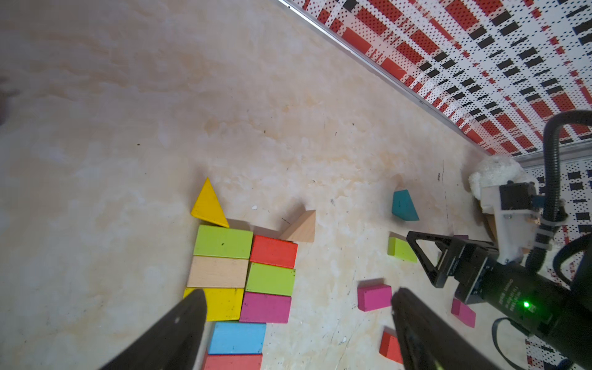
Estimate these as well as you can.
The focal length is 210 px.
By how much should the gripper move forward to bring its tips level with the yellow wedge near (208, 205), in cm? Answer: 12.3
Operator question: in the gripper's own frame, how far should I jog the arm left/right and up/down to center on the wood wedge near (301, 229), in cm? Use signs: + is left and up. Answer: -0.3, -8.2
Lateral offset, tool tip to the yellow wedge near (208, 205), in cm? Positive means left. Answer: 9.5
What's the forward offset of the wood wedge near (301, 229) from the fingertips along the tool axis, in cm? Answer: 15.0
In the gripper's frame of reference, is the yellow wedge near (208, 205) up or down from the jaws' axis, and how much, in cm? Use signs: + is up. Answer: -3.1
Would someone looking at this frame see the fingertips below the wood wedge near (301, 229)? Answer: yes
